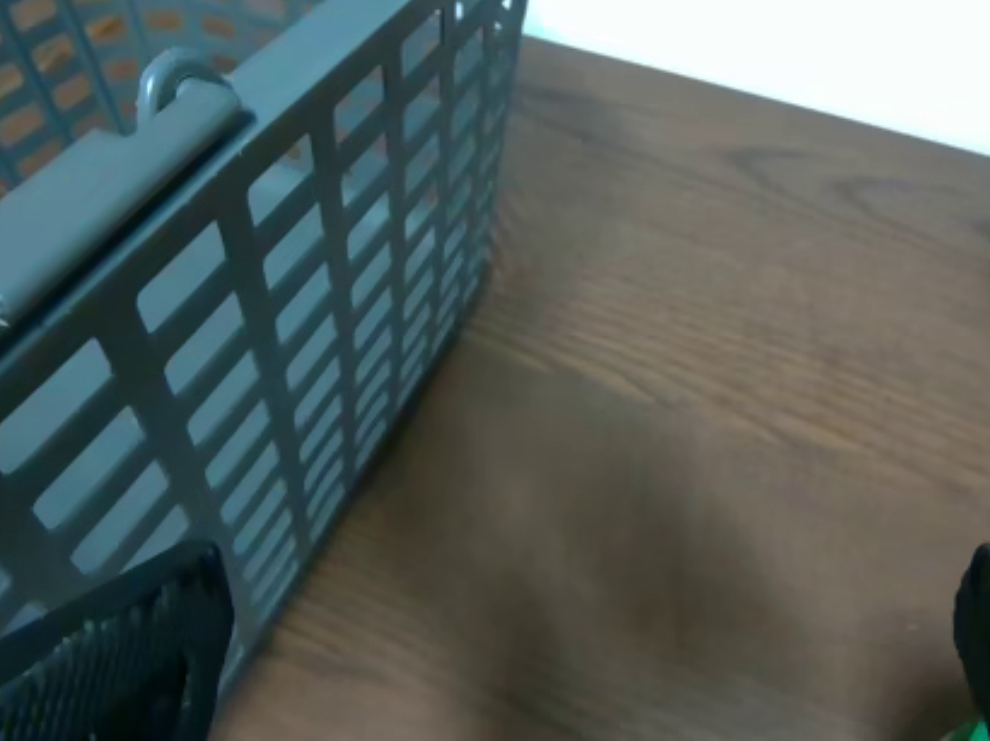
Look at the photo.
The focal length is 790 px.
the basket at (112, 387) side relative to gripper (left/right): Left.
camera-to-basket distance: 15.0 centimetres.
